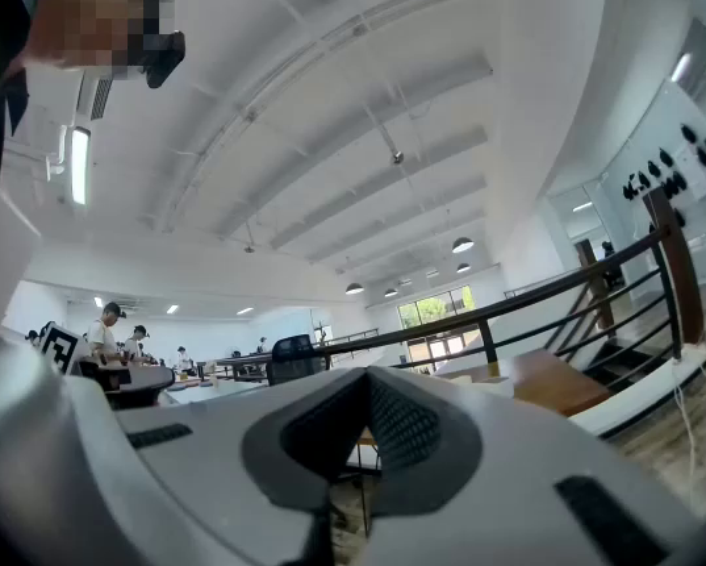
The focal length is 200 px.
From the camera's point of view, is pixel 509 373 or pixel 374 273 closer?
pixel 509 373

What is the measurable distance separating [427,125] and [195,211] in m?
4.27

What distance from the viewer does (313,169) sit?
2749 millimetres

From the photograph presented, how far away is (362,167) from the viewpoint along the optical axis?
317.3cm

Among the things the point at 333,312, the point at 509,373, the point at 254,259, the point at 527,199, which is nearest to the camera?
the point at 509,373

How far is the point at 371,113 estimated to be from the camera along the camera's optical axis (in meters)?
1.63

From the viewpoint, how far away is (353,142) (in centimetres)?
238.2

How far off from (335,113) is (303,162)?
0.92 m

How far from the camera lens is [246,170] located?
257.8 cm

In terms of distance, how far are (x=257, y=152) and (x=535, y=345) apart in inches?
175.68

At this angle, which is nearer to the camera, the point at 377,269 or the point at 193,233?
the point at 193,233

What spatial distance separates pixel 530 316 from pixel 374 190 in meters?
3.37

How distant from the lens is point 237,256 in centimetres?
440.7

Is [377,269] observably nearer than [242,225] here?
No

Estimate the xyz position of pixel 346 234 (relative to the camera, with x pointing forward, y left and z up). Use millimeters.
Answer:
(5278, 188, 1313)

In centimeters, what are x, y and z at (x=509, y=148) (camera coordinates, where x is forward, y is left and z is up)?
(216.4, -247.8, 212.0)

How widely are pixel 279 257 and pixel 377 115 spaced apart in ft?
13.85

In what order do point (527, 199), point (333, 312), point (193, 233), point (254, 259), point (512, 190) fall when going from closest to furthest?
point (527, 199), point (512, 190), point (193, 233), point (254, 259), point (333, 312)

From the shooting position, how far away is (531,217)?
2778mm

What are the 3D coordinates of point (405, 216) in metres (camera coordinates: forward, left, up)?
(4.636, -1.311, 1.661)

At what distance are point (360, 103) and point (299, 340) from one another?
285.2cm

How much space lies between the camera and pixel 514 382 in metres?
0.56

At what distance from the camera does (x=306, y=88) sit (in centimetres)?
164.3
